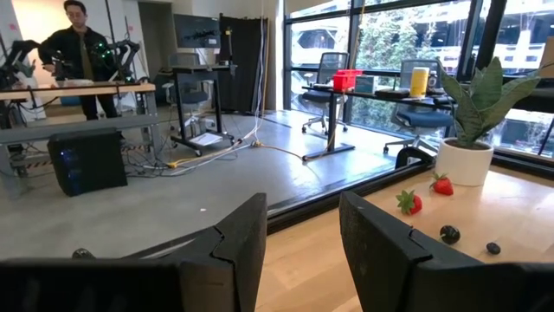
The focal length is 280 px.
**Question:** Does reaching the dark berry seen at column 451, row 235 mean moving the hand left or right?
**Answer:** Right.

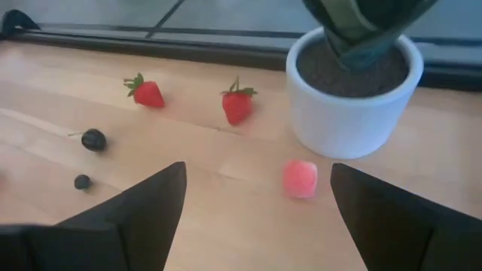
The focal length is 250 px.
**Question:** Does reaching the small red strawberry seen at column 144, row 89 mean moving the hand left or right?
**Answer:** Left.

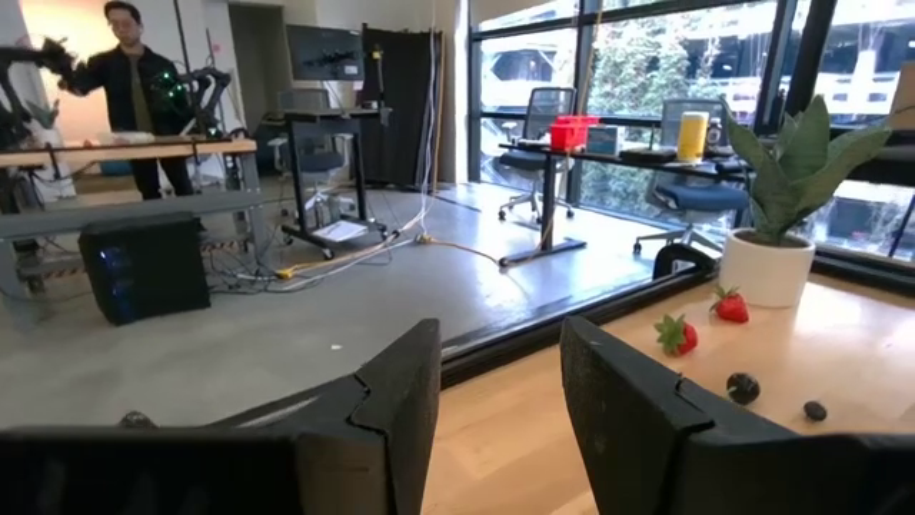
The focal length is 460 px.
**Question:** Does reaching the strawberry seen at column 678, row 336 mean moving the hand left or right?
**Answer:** Right.

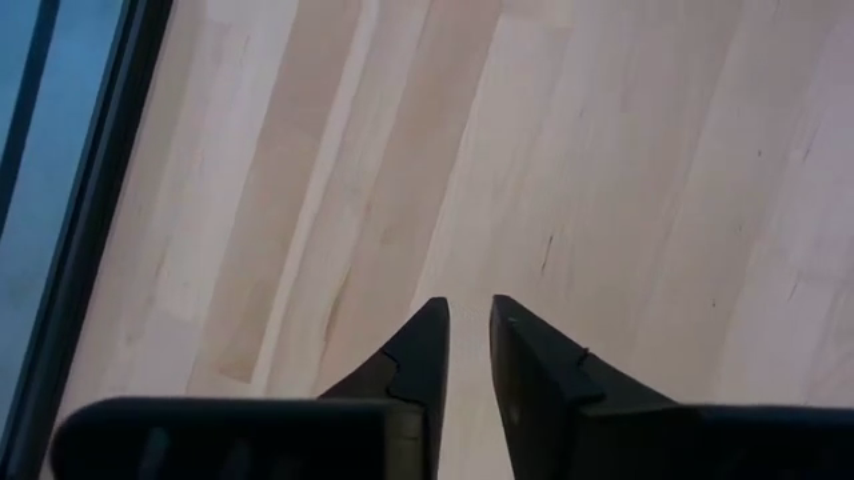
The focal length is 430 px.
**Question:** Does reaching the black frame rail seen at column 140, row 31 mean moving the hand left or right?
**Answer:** Left.

